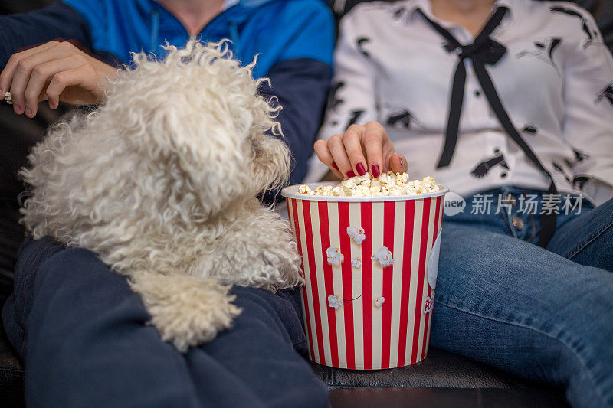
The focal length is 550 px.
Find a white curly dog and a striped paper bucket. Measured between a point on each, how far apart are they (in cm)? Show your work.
White curly dog: pixel (173, 187), depth: about 58.7 cm
Striped paper bucket: pixel (367, 275), depth: about 63.5 cm
Difference across the image: about 23.5 cm
Depth difference = 63.5 - 58.7 = 4.8 cm
Distance = sqrt(difference across the image^2 + depth difference^2) = sqrt(23.5^2 + 4.8^2) = 24.0 cm
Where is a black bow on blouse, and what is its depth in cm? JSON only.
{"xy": [480, 60], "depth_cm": 91.9}
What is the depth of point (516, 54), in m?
0.91
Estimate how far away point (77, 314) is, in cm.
52.4
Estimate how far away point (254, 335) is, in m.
0.54
